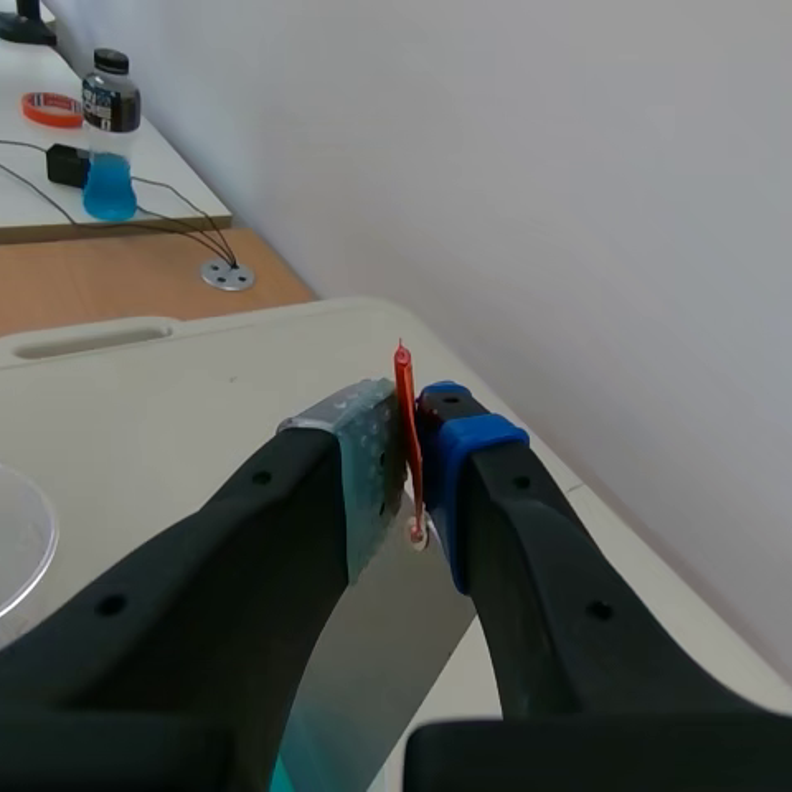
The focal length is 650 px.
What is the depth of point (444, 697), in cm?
35.7
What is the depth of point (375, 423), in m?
0.115
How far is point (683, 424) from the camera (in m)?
0.595
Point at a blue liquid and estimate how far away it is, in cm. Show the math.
Pixel: (109, 198)
Opposite edges: (109, 154), (109, 220)
Size in the image = 220 − 154 = 66 px
True size ≈ 9.2 cm
Distance = focal length × true size ÷ size in the image = 650 × 9.2 ÷ 66 = 90.6 cm
